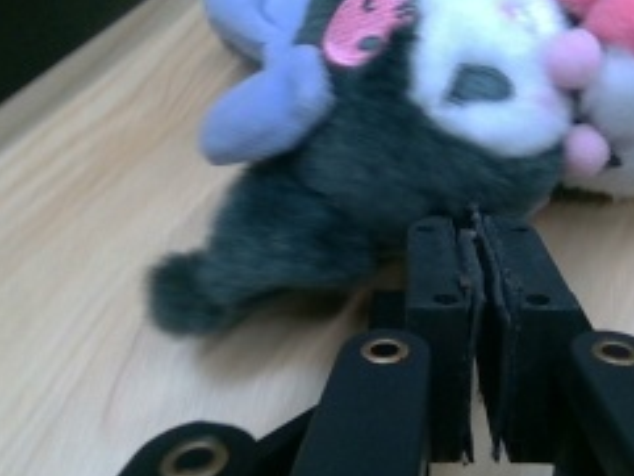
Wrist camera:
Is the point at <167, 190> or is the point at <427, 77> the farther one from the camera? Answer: The point at <167, 190>
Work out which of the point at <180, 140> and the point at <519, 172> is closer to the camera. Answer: The point at <519, 172>
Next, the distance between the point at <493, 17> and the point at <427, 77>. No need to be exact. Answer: ~0.02 m
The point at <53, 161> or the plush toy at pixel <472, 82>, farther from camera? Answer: The point at <53, 161>
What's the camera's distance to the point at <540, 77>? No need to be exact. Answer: ~0.10 m
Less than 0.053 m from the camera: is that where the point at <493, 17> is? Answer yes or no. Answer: No
